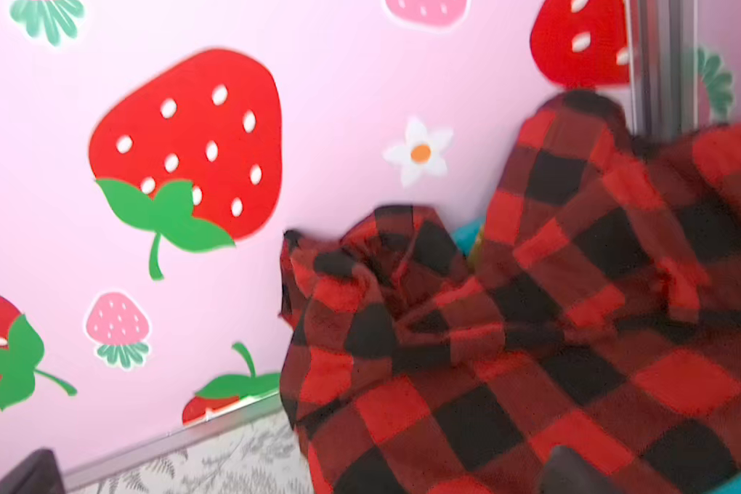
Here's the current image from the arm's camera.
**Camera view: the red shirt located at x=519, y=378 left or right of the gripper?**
I'd say right.

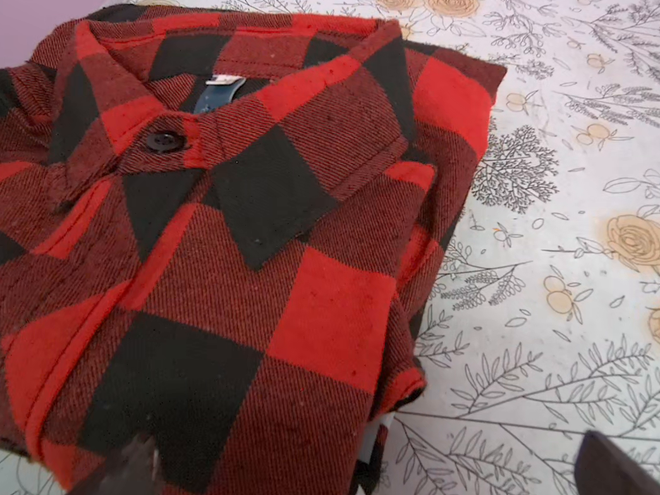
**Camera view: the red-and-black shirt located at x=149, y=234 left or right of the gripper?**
I'd say left.

